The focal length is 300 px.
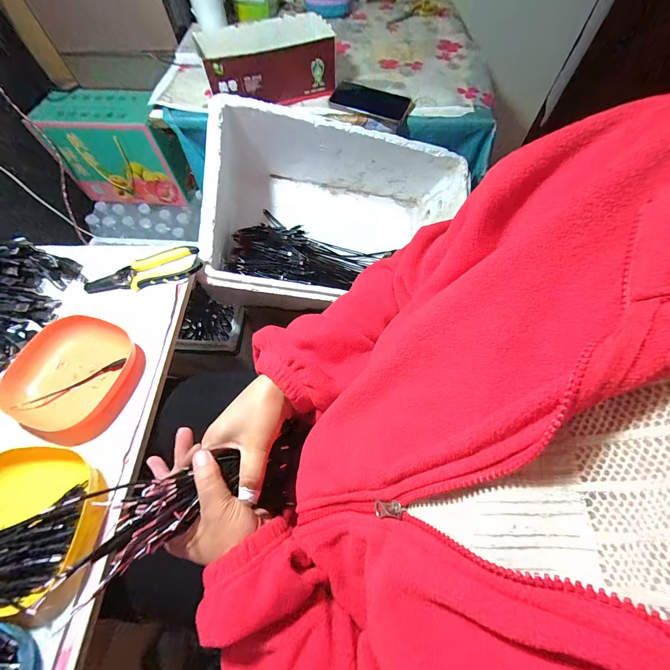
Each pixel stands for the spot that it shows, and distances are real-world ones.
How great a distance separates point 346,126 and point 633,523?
66.5cm

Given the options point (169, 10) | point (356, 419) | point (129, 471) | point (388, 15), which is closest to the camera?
point (356, 419)

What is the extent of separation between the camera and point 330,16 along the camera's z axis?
0.82m

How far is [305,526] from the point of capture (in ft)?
0.89

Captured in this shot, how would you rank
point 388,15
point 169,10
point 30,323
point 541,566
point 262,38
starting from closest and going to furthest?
point 541,566 → point 30,323 → point 262,38 → point 169,10 → point 388,15

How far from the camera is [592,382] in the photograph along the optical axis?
0.440 ft

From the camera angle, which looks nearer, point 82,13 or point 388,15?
point 82,13

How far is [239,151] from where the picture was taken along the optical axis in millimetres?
641

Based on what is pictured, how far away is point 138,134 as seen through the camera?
0.74 metres

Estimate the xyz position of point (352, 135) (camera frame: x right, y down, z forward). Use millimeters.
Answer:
(33, -383, 576)

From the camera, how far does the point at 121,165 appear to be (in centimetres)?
82.1

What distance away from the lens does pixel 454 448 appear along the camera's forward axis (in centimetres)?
17.2

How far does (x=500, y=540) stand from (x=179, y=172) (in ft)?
3.35

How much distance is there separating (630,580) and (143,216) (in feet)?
3.85

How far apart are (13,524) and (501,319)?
48.9cm

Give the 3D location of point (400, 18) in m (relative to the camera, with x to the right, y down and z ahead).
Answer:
(0.172, -0.832, 0.789)

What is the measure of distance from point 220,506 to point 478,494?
210 mm

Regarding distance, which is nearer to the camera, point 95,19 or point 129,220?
point 95,19

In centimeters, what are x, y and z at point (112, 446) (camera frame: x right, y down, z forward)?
(-26.2, 13.1, 35.2)

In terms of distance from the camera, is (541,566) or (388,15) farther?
(388,15)

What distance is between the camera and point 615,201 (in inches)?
6.28

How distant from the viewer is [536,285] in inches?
6.99

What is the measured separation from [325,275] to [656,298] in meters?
0.55
